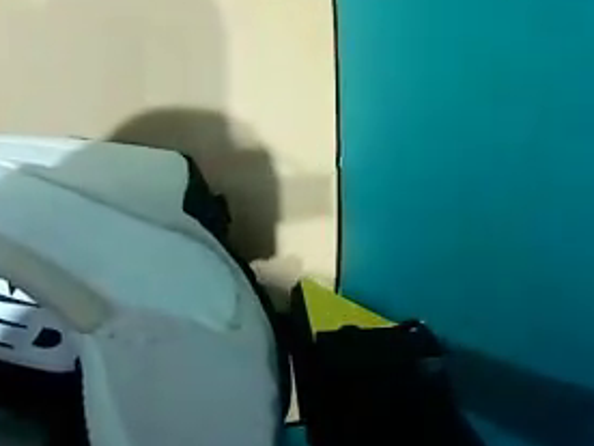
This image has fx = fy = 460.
The z-distance from the camera to pixel (151, 108) is 15.4cm.
The camera is separated from pixel (455, 207) by 11.3cm.
From the viewpoint of this photo, pixel (446, 46) is 10.9cm away.
The camera sees pixel (291, 242) at a depth of 17.6cm.
Looking through the camera, pixel (11, 5) is about 13.1cm away.
